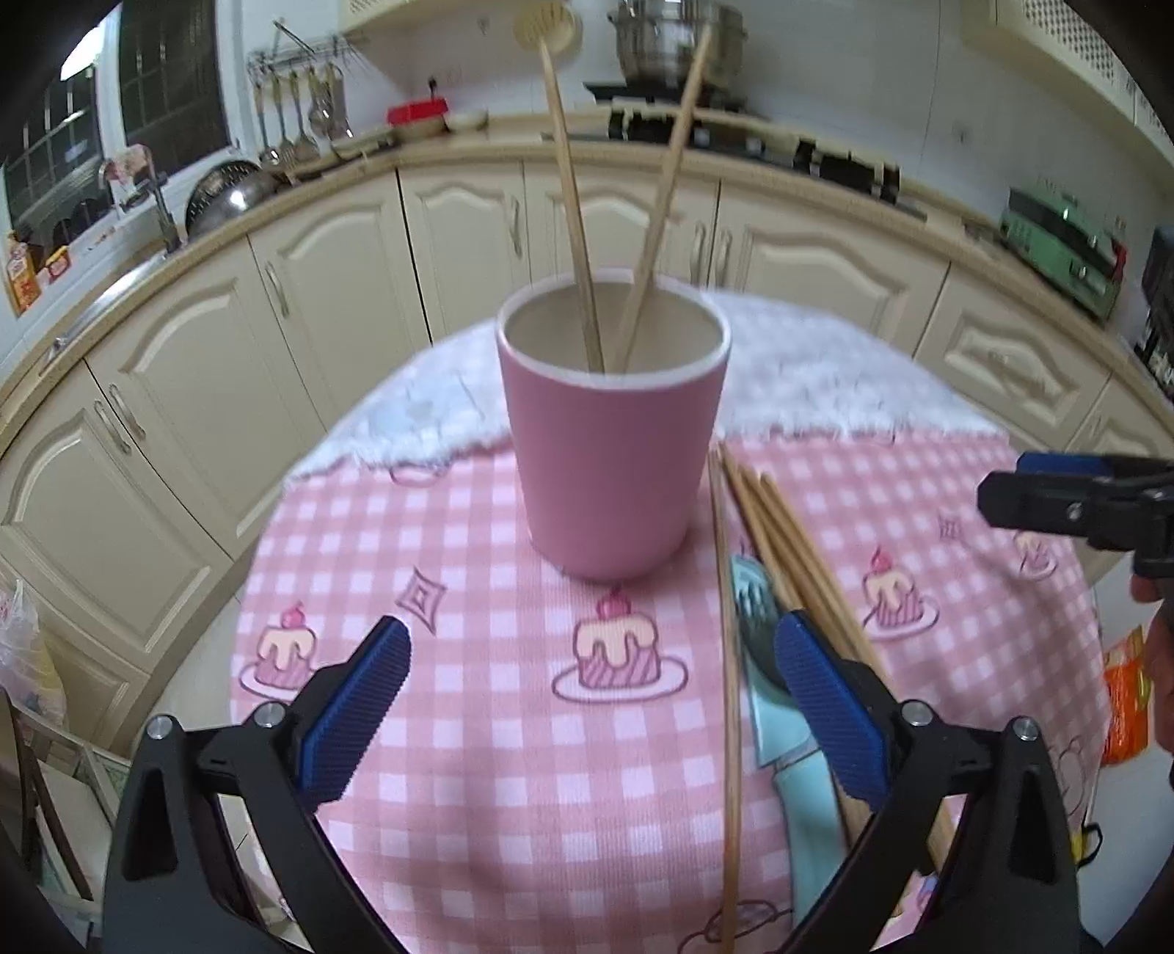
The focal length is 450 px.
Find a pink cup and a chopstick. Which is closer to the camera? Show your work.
Pink cup: at (609, 448), depth ≈ 13.9 cm
Chopstick: at (731, 650), depth ≈ 17.8 cm
Comparison: 13.9 < 17.8
Answer: pink cup
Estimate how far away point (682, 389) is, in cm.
12.6
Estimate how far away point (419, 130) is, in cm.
110.1
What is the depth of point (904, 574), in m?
0.20
